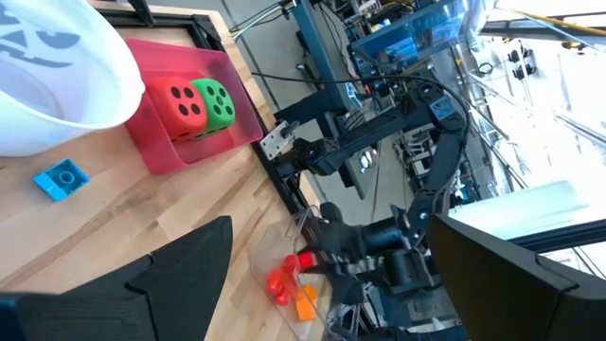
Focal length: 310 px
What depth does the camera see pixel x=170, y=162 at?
Roughly 41.6 cm.

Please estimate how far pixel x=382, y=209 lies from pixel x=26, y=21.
~445.4 cm

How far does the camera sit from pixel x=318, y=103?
It's roughly 112.4 cm from the lens.

